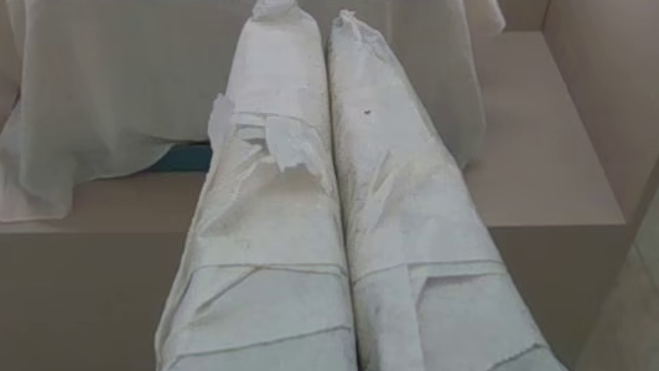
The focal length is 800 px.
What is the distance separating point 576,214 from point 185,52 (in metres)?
0.468

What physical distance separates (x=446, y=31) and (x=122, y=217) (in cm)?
40.3

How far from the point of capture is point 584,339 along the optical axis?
1.103 meters

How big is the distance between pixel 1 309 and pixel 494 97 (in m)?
0.669

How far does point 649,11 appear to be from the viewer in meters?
0.837

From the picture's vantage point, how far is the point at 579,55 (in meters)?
1.028

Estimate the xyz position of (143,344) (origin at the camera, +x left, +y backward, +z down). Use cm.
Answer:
(23.9, -103.2, 20.0)

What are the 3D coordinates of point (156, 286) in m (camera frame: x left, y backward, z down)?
(0.203, -0.941, 0.115)

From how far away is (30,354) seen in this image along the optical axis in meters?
1.039

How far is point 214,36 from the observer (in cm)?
79.8

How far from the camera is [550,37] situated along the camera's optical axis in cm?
112.1

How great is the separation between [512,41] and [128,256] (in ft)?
1.963

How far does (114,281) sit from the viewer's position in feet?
3.070

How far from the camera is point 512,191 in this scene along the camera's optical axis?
94.5 cm

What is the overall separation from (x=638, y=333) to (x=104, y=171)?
87.8cm

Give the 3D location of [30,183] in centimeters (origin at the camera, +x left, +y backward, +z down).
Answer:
(33.1, -86.6, -0.3)

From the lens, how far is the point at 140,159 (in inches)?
35.11
